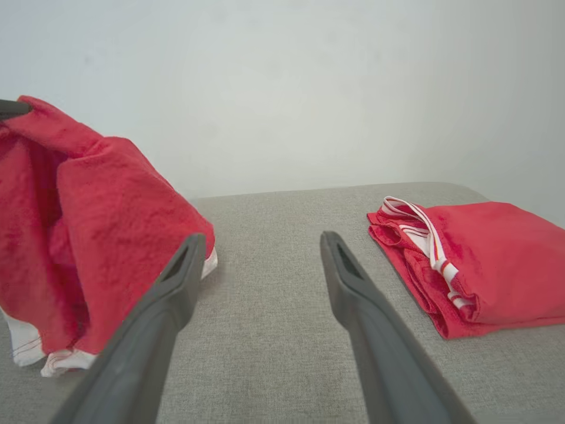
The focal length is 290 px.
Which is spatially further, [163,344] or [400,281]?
[400,281]

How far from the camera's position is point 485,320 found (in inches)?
8.20

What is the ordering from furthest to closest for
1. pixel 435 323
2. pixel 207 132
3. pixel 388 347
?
pixel 207 132 > pixel 435 323 > pixel 388 347

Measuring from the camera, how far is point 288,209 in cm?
42.2

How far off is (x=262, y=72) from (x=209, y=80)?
0.353 feet

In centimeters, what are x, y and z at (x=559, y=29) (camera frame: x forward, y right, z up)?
(55.6, 52.9, 34.8)

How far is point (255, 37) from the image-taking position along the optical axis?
0.560 meters

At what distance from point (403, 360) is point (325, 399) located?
0.154m

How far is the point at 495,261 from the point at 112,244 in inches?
12.16

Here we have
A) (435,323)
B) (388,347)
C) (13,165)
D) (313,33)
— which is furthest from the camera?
(313,33)

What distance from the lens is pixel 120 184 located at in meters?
0.205

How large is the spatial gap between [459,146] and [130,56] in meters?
0.705

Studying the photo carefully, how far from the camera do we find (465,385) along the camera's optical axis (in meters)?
0.188

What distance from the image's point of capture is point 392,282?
0.892 ft

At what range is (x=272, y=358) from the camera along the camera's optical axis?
21.1 centimetres

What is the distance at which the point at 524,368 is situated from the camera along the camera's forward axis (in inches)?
7.68

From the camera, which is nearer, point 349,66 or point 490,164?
point 349,66

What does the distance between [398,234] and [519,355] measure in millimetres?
144

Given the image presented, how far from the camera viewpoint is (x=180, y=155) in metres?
0.649

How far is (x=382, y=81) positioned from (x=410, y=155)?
0.171 m

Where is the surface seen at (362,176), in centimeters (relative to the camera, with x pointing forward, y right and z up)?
(67.6, 18.3, 8.0)

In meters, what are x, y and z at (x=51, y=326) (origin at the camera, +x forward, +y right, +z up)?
(0.204, -0.176, -0.087)
